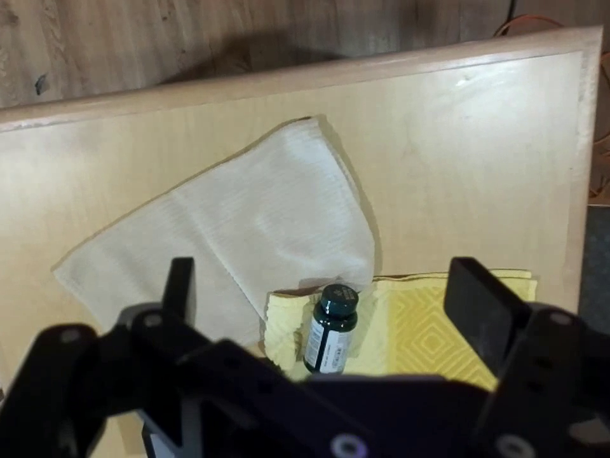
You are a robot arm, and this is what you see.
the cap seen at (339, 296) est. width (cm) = 3.9
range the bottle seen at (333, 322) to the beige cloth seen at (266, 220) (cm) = 13.9
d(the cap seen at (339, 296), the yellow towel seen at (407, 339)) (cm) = 12.9
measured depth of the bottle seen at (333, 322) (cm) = 53.1
